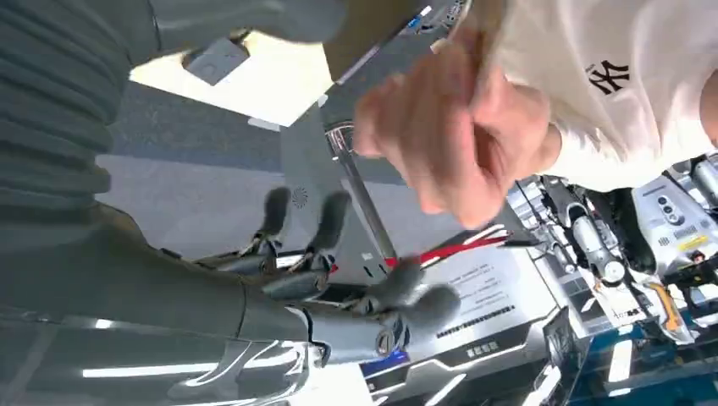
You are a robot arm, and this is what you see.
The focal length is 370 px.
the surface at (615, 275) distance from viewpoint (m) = 1.71
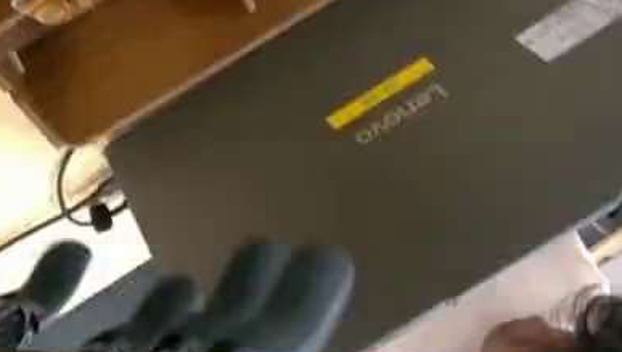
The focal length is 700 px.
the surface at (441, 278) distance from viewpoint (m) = 0.38
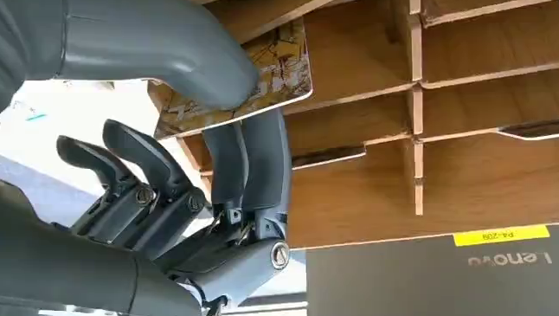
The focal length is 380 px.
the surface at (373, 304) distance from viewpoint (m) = 0.34
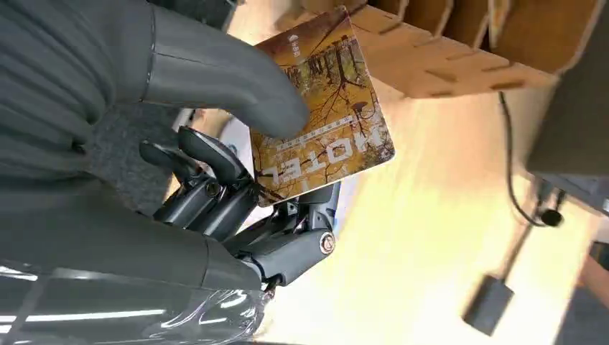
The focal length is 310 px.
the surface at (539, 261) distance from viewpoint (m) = 0.47
